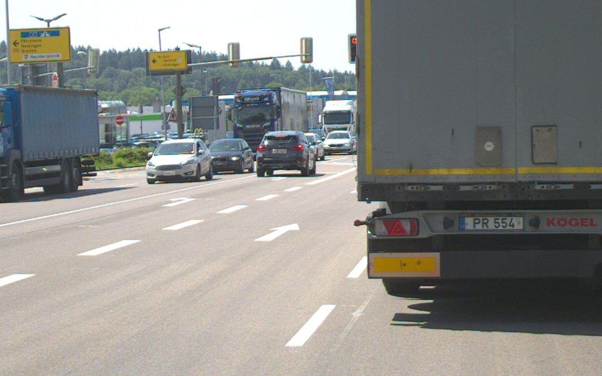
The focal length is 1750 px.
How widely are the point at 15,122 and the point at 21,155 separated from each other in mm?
1090

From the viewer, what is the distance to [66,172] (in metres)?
52.1

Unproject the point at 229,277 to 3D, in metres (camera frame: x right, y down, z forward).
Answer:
(-0.78, 0.96, 19.07)

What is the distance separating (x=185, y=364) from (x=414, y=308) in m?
4.19

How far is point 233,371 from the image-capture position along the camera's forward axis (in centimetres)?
1154

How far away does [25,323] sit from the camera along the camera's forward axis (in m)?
14.5

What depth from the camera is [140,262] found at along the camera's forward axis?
20902 mm

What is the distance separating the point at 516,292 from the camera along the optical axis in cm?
1718

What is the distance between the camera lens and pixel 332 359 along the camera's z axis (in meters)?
12.2

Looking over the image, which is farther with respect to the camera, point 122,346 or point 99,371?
point 122,346

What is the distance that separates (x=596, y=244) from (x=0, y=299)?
5806 millimetres

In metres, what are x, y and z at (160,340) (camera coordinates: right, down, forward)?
(-1.08, 1.17, 13.48)

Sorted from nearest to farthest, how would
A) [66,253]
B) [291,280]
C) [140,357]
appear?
[140,357] < [291,280] < [66,253]

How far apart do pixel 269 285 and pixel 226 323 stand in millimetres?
3422

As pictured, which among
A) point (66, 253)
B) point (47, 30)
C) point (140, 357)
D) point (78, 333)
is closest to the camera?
point (140, 357)

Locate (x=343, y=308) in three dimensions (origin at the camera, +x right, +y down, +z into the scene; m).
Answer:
(0.38, 1.07, 15.64)

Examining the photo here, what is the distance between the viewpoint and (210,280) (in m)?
18.7

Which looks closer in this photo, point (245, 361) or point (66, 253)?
point (245, 361)

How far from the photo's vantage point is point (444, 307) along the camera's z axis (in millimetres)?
15683

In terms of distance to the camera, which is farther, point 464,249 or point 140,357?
point 464,249

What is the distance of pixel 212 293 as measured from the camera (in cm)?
1721

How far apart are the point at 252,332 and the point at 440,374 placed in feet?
9.61

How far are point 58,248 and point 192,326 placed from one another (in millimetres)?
9570
